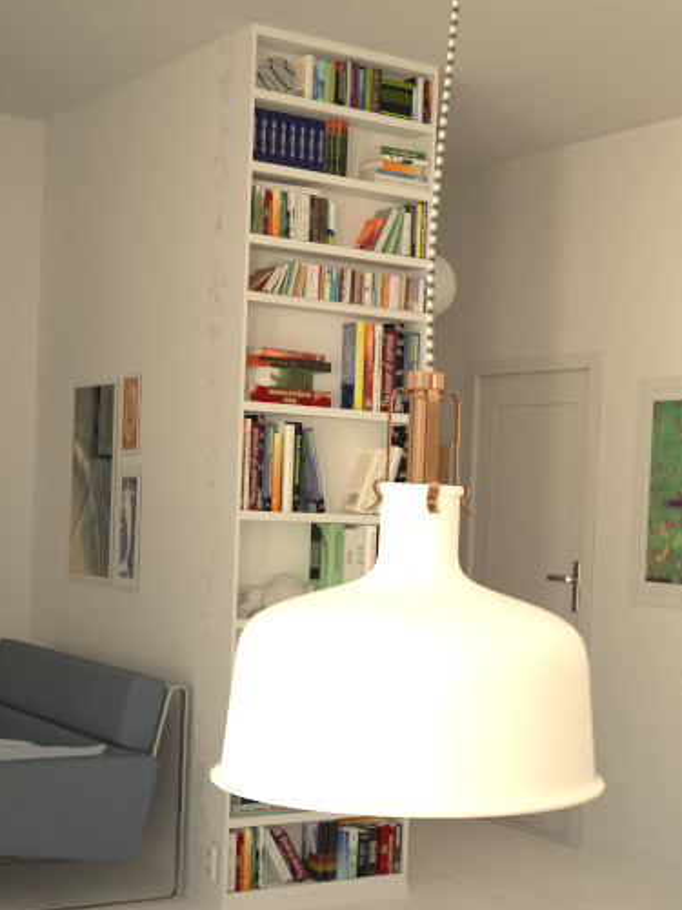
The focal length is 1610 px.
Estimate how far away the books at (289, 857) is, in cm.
555.0
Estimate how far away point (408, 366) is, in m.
5.691
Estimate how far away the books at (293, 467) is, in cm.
545.9
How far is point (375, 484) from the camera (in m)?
5.603
